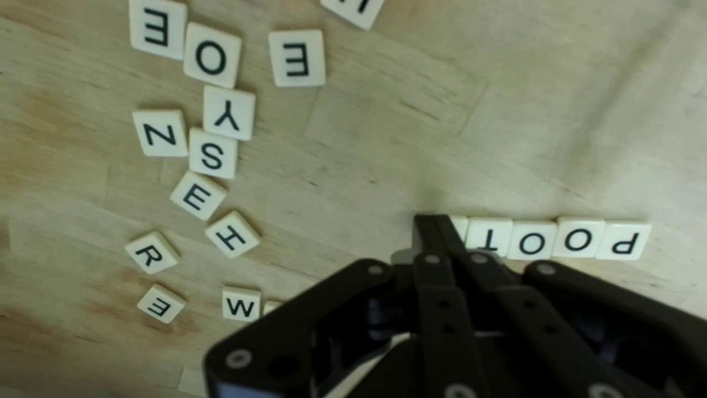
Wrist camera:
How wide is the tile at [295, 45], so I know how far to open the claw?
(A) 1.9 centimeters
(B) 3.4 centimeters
(A) 1.9 centimeters
